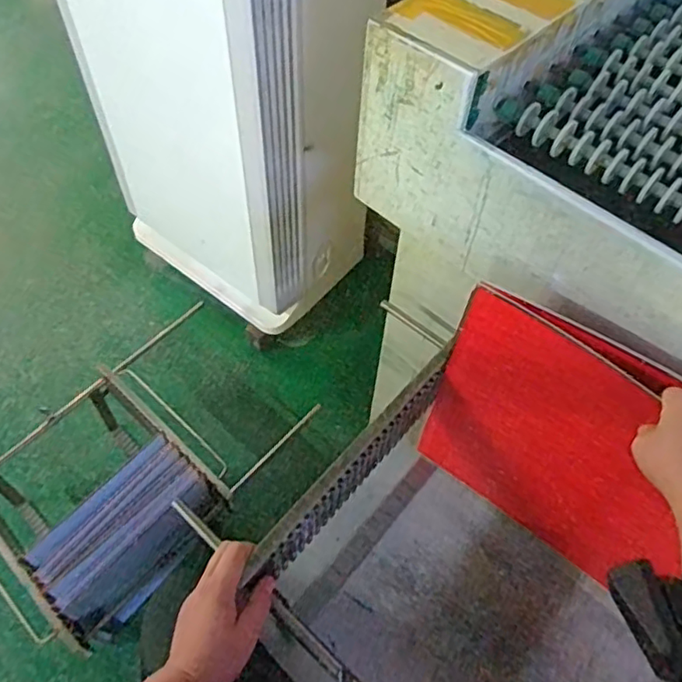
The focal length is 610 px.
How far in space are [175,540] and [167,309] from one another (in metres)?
0.697

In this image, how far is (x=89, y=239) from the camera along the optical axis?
1.907 metres

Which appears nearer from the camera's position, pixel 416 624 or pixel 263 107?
pixel 416 624

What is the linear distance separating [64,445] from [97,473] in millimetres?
112

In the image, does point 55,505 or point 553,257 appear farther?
point 55,505

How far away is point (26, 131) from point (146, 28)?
1.203 meters

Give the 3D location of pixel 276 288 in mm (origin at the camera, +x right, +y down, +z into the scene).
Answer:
(-156, -128, 1460)

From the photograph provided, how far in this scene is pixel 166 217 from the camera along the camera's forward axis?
1.572 metres

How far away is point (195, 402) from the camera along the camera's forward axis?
5.270 feet

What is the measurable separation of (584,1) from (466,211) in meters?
0.277

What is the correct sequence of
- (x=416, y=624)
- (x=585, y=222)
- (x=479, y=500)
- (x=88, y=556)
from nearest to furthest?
(x=585, y=222) → (x=416, y=624) → (x=479, y=500) → (x=88, y=556)

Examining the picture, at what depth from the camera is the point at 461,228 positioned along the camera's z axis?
2.419ft

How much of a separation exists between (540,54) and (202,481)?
3.140 feet

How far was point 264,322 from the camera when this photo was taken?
163.8 cm

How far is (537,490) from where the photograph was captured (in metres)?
0.879

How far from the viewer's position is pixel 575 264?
2.112 feet

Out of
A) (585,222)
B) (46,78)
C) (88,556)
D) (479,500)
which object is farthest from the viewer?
(46,78)

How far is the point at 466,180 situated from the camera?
0.678 m

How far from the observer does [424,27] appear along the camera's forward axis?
24.61 inches

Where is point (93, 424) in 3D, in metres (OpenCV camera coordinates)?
(-0.623, 0.207, 1.547)

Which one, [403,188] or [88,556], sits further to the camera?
[88,556]

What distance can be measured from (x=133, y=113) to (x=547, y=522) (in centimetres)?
125.7

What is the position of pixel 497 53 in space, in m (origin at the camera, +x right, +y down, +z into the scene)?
(0.161, -0.297, 0.606)
